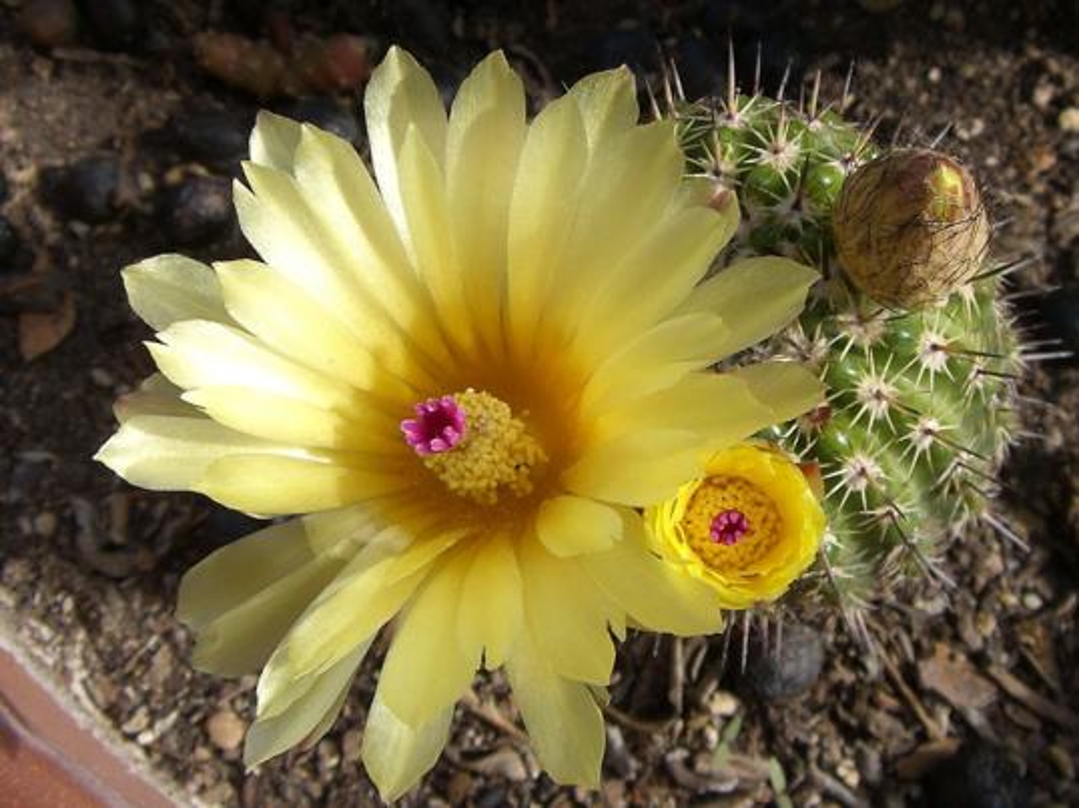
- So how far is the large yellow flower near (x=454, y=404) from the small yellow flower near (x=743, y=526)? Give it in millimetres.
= 35
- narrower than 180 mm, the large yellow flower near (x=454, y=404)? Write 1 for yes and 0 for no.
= 1
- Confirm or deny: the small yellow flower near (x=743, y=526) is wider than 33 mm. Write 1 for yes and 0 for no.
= 0
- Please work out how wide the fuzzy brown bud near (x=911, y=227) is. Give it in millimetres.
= 17
